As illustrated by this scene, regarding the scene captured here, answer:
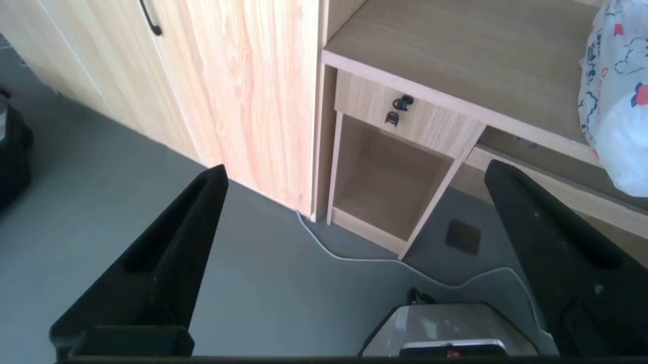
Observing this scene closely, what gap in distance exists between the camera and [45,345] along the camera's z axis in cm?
88.3

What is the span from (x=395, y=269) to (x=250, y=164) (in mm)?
553

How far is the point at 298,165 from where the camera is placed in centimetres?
85.5

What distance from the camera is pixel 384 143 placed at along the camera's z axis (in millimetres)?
1150

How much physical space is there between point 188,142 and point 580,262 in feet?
3.483

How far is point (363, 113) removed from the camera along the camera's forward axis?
643 mm

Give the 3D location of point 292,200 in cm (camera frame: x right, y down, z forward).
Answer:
(-9.5, 3.7, 100.5)

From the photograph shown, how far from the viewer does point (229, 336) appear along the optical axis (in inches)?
36.19

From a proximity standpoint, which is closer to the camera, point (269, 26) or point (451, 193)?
point (269, 26)

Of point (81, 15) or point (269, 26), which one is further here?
point (81, 15)

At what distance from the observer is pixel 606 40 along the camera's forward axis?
1.534 ft

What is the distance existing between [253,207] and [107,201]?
19.75 inches

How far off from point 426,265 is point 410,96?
66.3 centimetres

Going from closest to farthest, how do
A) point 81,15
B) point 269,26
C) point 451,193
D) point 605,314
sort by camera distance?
point 605,314, point 269,26, point 81,15, point 451,193

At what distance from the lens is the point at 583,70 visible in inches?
20.65

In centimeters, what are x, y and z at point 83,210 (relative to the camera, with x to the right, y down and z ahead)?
(-81.0, 7.5, 110.8)

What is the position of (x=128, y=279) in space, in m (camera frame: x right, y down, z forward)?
(-0.048, 0.022, 0.080)

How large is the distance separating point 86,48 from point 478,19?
0.980 m

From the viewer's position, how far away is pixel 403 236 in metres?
0.970

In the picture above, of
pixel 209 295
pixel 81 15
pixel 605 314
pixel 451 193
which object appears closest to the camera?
pixel 605 314

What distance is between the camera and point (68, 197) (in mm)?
1135

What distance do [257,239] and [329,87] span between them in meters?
0.602

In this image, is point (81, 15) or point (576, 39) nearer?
point (576, 39)
